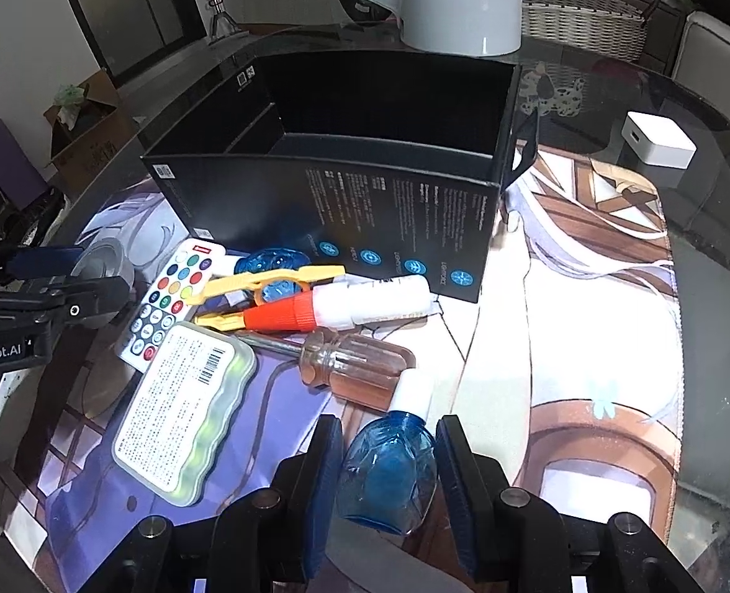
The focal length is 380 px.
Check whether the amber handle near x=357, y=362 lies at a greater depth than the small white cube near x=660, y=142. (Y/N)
N
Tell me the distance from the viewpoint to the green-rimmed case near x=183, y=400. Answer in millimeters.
around 150 millimeters
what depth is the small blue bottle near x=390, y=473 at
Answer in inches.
around 3.9 inches
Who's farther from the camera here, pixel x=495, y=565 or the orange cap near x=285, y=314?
the orange cap near x=285, y=314
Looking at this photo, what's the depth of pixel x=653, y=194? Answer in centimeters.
around 20.3 centimeters
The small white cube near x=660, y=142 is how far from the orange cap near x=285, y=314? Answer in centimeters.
around 29.3 centimeters
